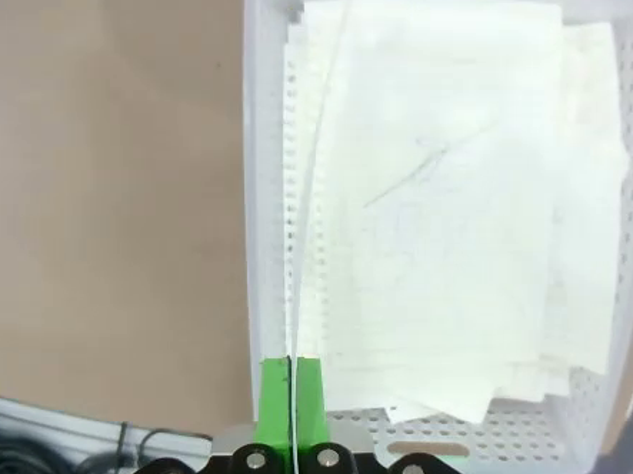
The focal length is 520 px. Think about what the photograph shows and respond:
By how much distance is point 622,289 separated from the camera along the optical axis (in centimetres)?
25.7

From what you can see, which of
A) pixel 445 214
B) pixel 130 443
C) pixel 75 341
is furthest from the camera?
pixel 130 443

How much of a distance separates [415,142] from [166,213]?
0.560 feet

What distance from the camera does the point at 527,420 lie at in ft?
1.050

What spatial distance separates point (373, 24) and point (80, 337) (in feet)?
1.016

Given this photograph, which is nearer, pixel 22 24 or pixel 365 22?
pixel 365 22

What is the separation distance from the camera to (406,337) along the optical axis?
0.316m

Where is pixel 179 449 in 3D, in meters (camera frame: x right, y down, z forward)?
(-0.164, 0.247, 0.565)

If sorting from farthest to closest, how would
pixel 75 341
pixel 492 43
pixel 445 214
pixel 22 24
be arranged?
pixel 75 341
pixel 22 24
pixel 445 214
pixel 492 43

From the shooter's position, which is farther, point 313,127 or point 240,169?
point 240,169

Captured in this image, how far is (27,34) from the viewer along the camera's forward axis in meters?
0.319

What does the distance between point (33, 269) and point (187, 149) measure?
164 mm

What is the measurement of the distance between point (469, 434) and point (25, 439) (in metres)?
0.597

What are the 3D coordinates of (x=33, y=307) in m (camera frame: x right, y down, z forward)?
(-0.229, 0.053, 0.375)

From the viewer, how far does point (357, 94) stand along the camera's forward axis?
0.274 metres

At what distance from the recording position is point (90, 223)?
350 mm

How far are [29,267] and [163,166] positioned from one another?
0.478 feet

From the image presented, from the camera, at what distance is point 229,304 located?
13.89 inches

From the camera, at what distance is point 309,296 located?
1.010ft

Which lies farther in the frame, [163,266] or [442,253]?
[163,266]

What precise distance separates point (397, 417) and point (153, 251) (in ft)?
0.660

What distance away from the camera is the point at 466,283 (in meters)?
0.300

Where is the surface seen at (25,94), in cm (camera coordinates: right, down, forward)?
(-21.3, -10.7, 33.1)
